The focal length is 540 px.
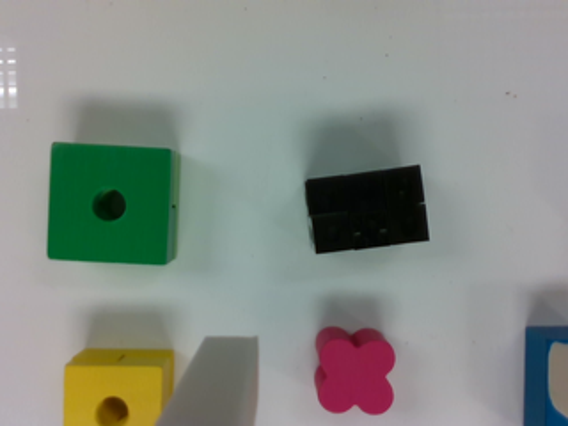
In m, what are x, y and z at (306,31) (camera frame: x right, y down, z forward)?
(0.012, -0.101, 0.305)

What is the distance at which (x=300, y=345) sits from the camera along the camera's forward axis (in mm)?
311

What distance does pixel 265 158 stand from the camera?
0.308 meters

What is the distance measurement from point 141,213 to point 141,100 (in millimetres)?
69

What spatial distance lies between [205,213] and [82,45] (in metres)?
0.115

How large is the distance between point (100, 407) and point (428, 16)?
10.84 inches

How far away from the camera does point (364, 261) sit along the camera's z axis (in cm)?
31.1

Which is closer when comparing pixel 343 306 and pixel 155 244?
pixel 155 244

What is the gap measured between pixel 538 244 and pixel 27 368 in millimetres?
297

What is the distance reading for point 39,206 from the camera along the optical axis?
306 mm

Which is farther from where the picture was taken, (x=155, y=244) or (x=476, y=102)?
(x=476, y=102)

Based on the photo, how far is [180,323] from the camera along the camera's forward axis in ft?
1.017

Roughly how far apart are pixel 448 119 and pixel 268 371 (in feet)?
0.576

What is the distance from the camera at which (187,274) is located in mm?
309

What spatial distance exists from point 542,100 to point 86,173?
0.825 ft

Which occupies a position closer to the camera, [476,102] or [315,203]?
[315,203]

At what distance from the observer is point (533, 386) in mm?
304

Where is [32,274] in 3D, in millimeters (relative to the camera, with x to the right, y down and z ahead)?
(-141, 35, 308)

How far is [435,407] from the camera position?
0.314 m

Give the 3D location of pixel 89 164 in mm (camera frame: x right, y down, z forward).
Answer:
(-99, -24, 278)

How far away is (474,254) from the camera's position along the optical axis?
312 millimetres
